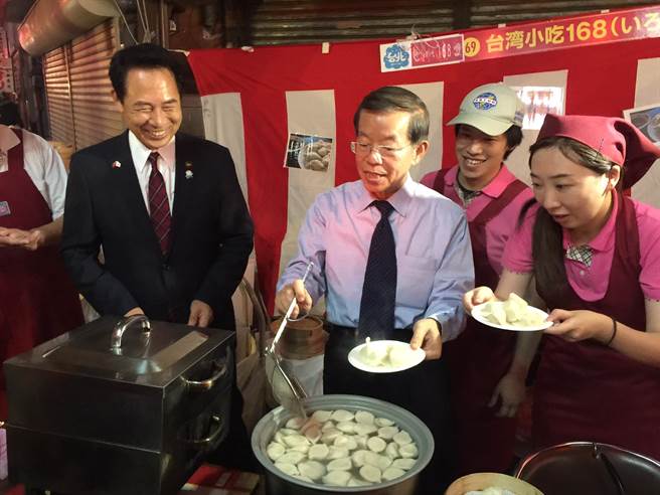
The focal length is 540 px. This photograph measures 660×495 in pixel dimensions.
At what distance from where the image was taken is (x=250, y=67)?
4.24 metres

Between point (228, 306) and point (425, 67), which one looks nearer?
point (228, 306)

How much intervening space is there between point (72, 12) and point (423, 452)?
504 centimetres

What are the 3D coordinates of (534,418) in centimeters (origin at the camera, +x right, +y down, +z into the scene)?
(87, 73, 229)

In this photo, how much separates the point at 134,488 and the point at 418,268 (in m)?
1.20

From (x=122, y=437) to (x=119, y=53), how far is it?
1.62 metres

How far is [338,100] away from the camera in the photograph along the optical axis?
411 centimetres

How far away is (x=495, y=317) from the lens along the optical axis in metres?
1.76

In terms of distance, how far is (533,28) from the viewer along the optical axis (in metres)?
3.45

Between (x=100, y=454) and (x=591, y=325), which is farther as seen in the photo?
(x=591, y=325)

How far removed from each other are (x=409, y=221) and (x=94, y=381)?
1249 millimetres

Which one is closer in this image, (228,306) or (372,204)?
(372,204)

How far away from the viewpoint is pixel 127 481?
1.35 m

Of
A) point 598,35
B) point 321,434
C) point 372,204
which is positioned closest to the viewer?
point 321,434

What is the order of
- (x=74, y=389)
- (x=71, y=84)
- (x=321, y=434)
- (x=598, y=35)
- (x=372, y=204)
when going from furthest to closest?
1. (x=71, y=84)
2. (x=598, y=35)
3. (x=372, y=204)
4. (x=321, y=434)
5. (x=74, y=389)

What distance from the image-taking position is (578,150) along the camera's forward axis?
1.76 meters

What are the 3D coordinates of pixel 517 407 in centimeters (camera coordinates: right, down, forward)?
(87, 75, 250)

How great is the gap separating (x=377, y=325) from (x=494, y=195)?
1.02 metres

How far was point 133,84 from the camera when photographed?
2184mm

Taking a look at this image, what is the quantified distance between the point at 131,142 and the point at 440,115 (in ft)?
7.48

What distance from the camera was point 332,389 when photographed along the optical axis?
2227mm

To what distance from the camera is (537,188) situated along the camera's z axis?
1.89m

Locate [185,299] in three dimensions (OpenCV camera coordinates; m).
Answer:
(-0.65, 0.23, 2.43)
